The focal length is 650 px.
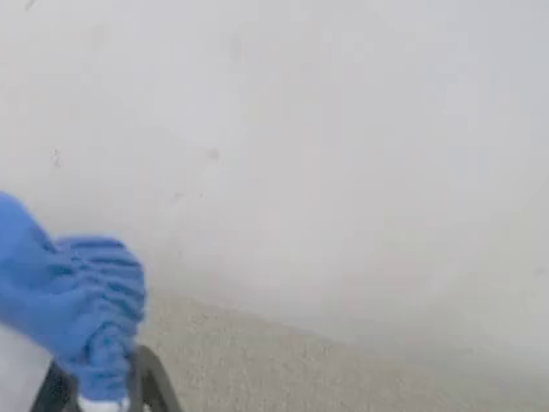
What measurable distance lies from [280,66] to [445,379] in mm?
237

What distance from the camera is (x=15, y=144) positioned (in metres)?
0.519

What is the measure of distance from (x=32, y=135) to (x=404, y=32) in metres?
0.286

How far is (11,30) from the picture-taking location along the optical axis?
17.85 inches

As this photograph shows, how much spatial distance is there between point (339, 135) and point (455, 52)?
0.089m

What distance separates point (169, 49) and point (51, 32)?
8.6cm

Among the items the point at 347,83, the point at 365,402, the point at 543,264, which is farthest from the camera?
the point at 543,264

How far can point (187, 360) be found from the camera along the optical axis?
39.3cm

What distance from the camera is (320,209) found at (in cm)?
53.4

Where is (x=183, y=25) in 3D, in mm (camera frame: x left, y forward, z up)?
(61, 443, 120)

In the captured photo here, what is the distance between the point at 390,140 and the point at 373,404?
7.16 inches

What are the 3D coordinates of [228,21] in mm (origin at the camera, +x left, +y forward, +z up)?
(32, 440, 119)

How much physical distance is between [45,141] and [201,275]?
0.610ft

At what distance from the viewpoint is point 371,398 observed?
16.72 inches

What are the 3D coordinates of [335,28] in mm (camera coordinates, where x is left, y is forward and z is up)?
(-34, 438, 109)

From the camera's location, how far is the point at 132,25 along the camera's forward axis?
1.459 feet

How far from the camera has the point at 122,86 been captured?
0.477m

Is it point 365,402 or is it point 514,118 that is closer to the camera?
point 365,402

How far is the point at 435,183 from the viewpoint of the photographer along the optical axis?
0.507 meters

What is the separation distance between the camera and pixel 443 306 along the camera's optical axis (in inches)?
23.13

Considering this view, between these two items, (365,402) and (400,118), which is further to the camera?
(400,118)

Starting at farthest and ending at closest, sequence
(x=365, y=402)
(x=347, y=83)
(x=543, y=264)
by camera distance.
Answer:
(x=543, y=264), (x=347, y=83), (x=365, y=402)
